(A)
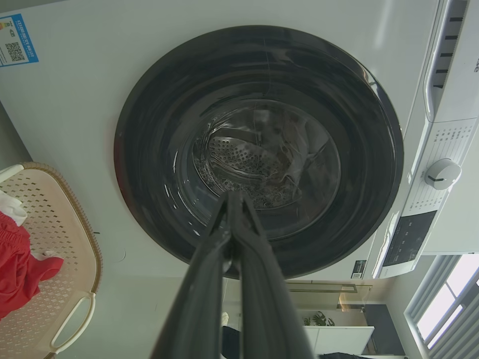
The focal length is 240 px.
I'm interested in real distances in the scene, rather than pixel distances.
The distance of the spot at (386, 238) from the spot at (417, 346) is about 3.41m.
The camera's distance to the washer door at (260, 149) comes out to 0.47m.
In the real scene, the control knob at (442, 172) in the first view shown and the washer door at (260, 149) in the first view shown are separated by 0.33m, point to point.
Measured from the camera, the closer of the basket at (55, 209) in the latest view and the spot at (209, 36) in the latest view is the spot at (209, 36) in the latest view.
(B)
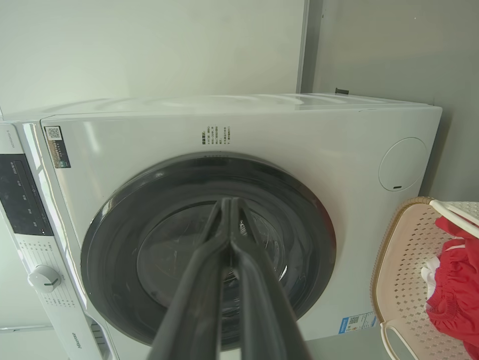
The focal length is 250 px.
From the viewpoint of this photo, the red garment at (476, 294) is 0.35m away.
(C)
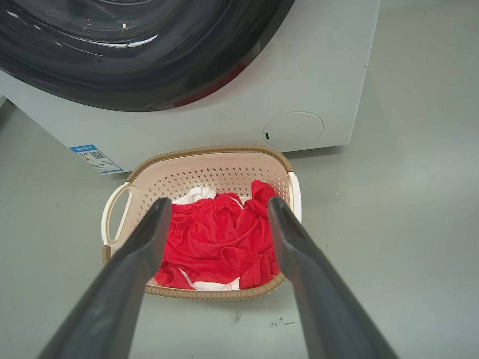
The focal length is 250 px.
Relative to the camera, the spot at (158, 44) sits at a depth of 0.33m.
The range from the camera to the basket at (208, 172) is 0.47m.
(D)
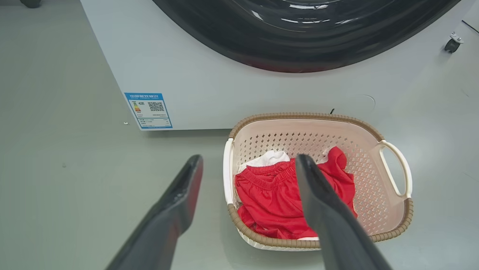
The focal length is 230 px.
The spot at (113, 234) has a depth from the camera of 0.42m.
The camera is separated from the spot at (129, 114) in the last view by 0.61m.
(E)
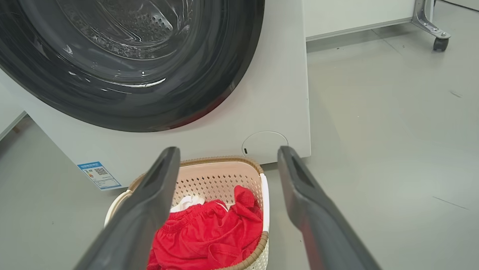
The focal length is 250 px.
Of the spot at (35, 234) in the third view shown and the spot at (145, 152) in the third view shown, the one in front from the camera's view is the spot at (145, 152) in the third view shown.
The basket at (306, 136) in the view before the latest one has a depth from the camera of 0.48m.
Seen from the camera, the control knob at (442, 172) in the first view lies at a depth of 0.43m.
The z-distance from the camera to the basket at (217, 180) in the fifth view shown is 0.55m.
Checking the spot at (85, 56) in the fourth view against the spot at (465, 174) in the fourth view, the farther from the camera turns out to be the spot at (85, 56) in the fourth view.
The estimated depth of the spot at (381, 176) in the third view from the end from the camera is 0.48m.
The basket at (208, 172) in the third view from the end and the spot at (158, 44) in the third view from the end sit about 0.22m from each other.
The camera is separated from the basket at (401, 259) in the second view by 0.47m.
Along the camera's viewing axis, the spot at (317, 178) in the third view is 0.52m out.
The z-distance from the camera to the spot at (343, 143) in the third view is 0.51m.
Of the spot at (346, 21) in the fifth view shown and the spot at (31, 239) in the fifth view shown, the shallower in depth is the spot at (31, 239) in the fifth view shown.
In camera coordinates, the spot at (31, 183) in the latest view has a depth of 0.93m.
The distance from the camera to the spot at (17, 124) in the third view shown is 1.04m.
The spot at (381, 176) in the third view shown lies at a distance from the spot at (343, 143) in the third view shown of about 0.10m.
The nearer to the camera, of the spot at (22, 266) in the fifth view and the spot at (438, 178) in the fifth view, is the spot at (438, 178) in the fifth view.
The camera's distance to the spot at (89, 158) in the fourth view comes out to 0.52m.
